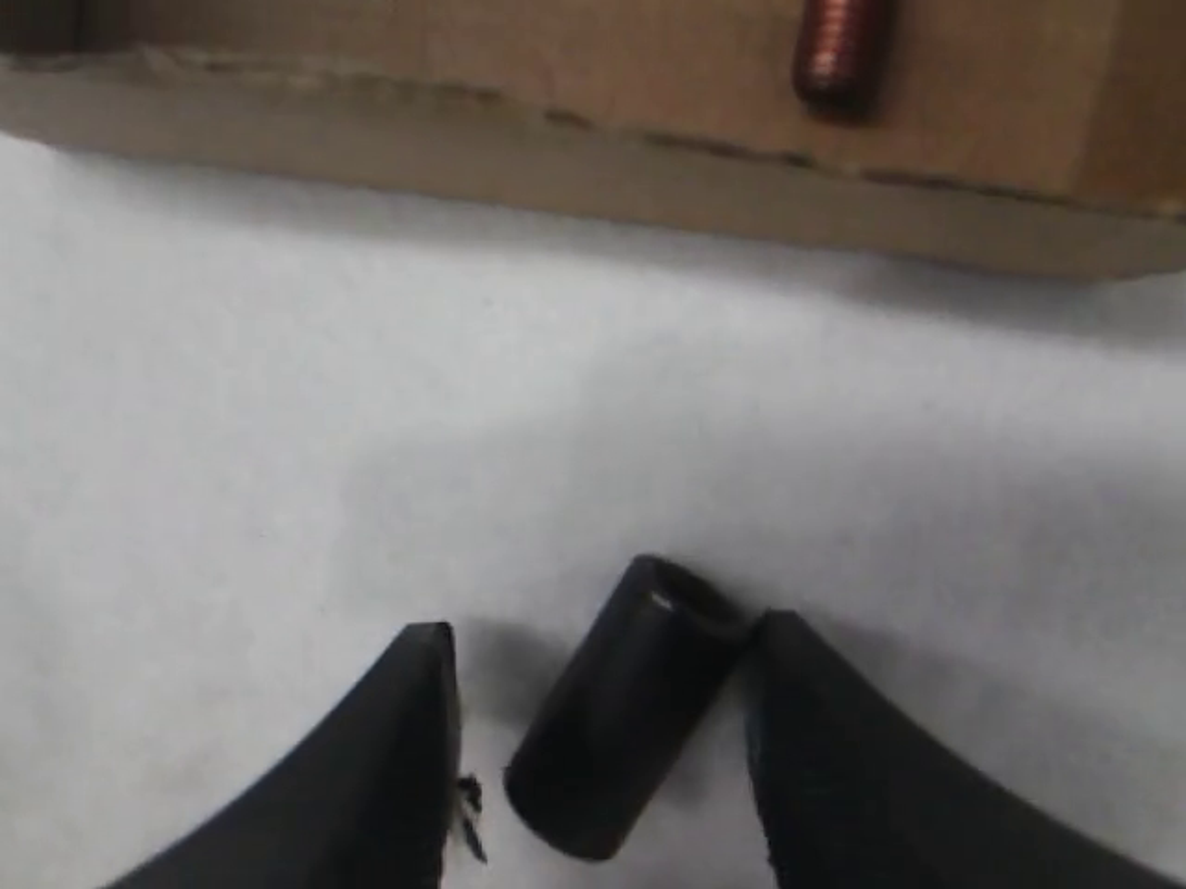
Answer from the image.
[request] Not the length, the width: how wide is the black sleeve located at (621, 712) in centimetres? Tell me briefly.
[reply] roughly 1.7 cm
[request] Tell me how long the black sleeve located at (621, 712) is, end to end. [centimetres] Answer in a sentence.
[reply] It measures roughly 3.8 cm.
